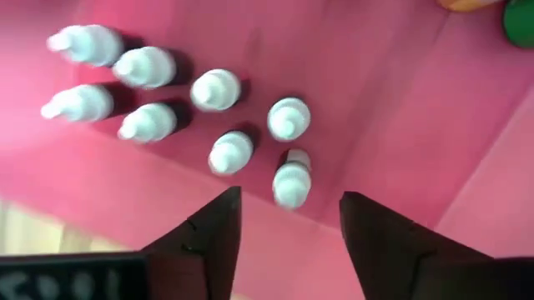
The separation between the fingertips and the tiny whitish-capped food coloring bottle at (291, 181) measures 0.5 inches.
